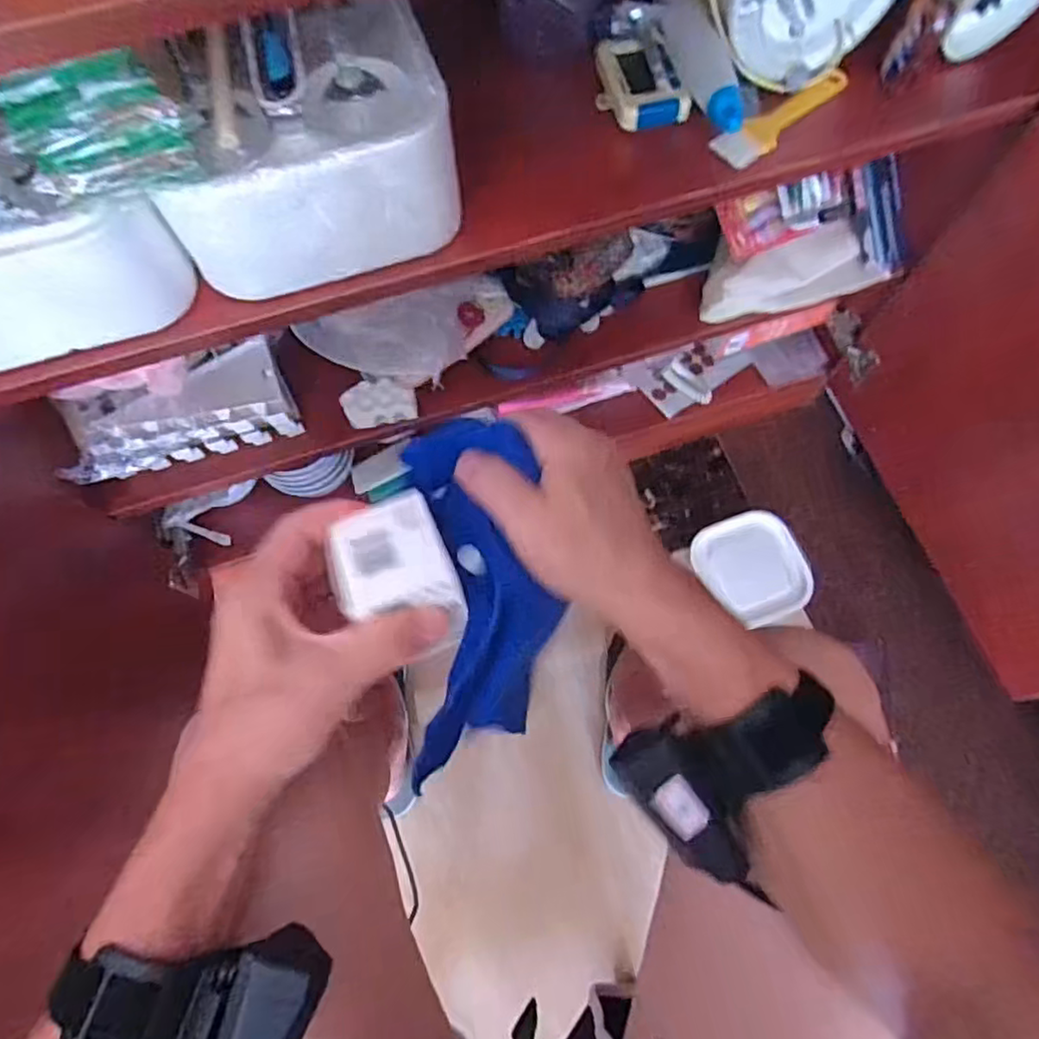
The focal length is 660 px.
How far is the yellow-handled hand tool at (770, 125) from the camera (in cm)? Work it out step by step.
Edges: (717, 156), (848, 79)
True size across the line of sight ≈ 11.8 cm
Size in pixels = √((848 - 717)² + (156 - 79)²) = 152 px
Depth = focal length · true size / size in pixels = 660 · 11.8 / 152 = 51.2 cm
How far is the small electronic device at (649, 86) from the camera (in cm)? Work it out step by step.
Edges: (595, 99), (691, 99)
True size across the line of sight ≈ 7.5 cm
Size in pixels = 691 - 595 = 96 px
Depth = focal length · true size / size in pixels = 660 · 7.5 / 96 = 51.6 cm
